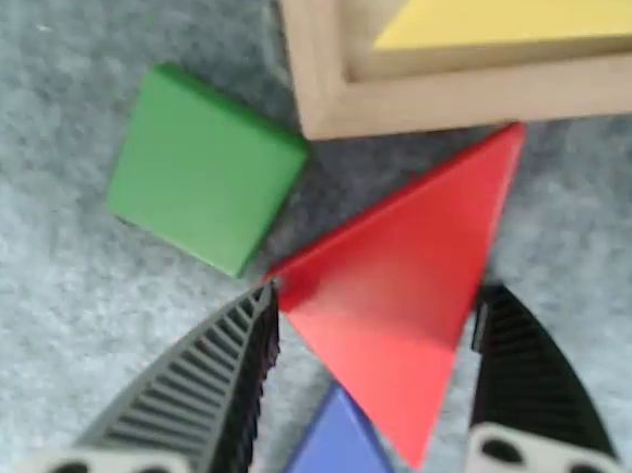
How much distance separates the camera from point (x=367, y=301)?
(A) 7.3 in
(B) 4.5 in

(B) 4.5 in

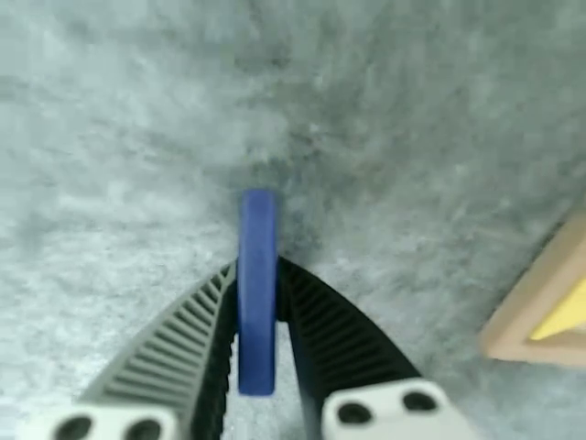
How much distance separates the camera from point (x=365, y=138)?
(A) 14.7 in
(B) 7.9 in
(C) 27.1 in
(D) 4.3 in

(D) 4.3 in

